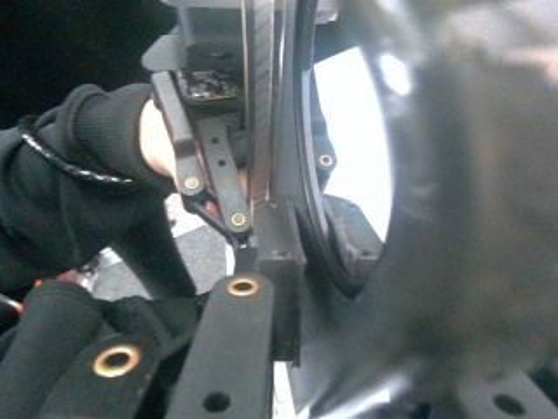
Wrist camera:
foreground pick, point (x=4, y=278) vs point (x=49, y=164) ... Point (x=49, y=164)
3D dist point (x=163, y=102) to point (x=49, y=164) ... 14 cm
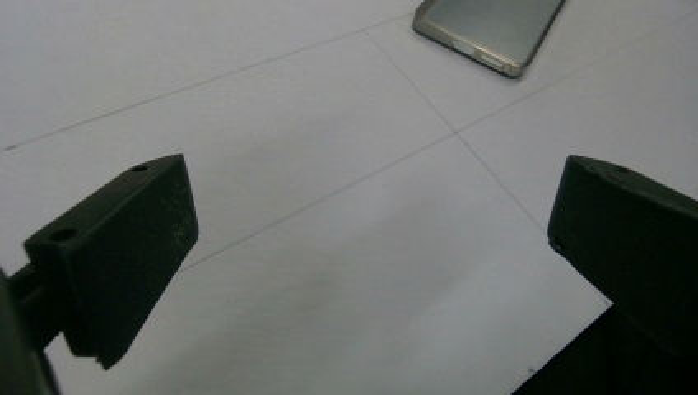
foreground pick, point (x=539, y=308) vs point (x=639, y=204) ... Point (x=639, y=204)
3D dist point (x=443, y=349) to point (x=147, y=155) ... 16 cm
